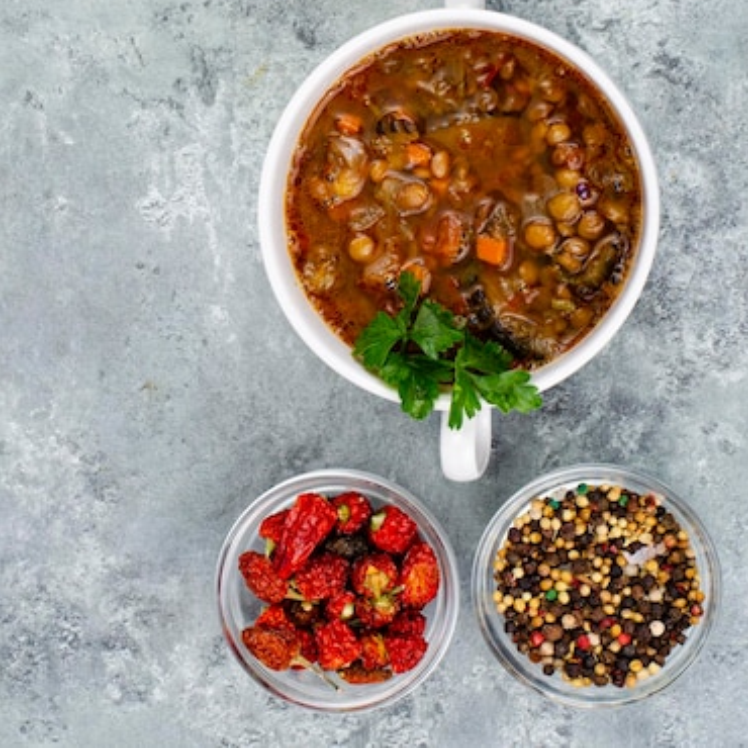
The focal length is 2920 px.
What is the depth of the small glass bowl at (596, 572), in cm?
104.1
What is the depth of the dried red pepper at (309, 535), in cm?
102.6
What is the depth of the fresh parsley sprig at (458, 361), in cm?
97.9
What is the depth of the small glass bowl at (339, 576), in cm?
104.3
